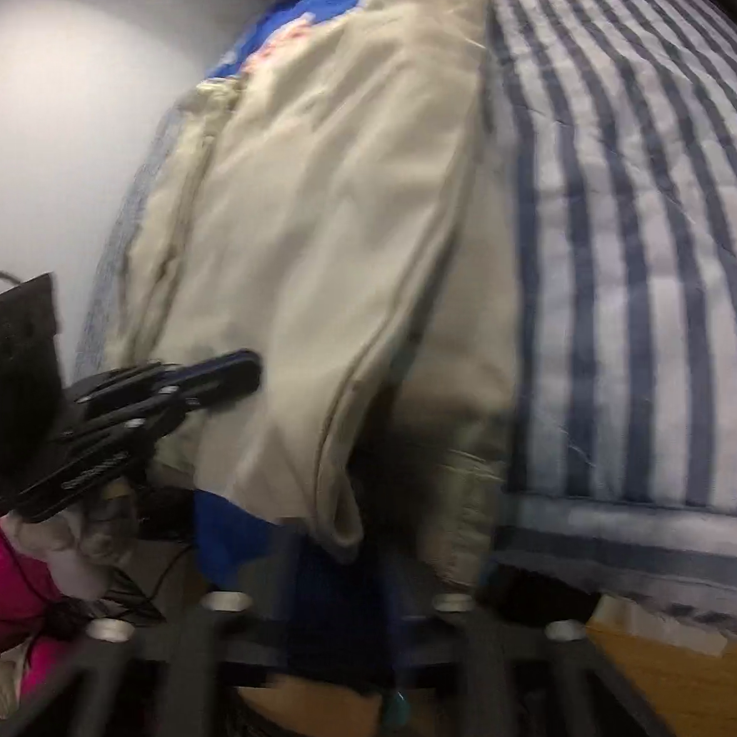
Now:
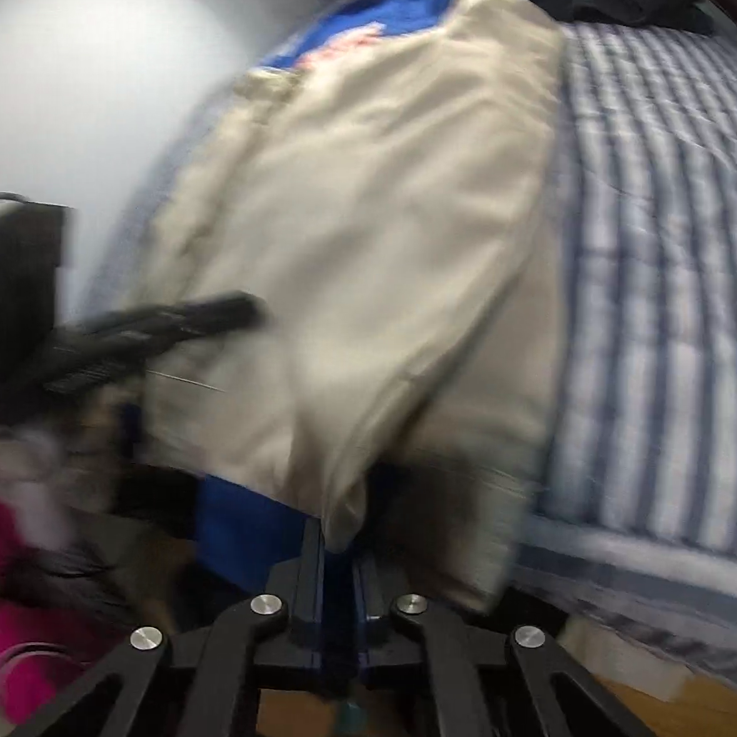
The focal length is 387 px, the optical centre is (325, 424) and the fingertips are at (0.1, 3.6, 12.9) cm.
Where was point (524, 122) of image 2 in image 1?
[446, 75]
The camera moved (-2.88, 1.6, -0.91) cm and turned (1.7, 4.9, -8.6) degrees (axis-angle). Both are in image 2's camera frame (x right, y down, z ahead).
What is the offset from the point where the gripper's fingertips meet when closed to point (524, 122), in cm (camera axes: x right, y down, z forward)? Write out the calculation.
Same point in image 1: (446, 75)
Lens distortion: too large to triangulate
Depth by eye ≈ 13.2 cm
Right of the camera ≈ 10.2 cm
Down from the camera ≈ -15.6 cm
Offset = (right, down, depth) − fingertips = (10.2, -15.6, 13.2) − (0.1, 3.6, 12.9) = (10.1, -19.2, 0.3) cm
Between the fingers? no
